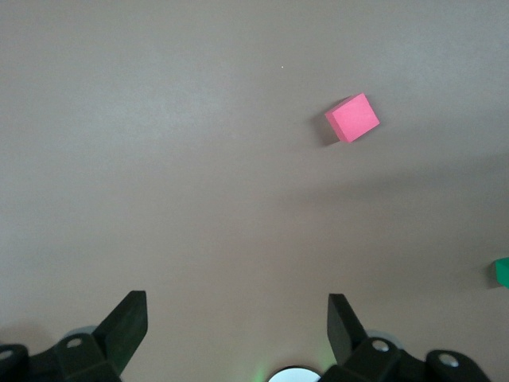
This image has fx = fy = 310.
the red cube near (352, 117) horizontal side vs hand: right
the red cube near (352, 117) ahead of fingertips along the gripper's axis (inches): 14
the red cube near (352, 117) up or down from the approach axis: up
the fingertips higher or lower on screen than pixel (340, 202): lower
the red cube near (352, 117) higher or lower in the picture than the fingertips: higher
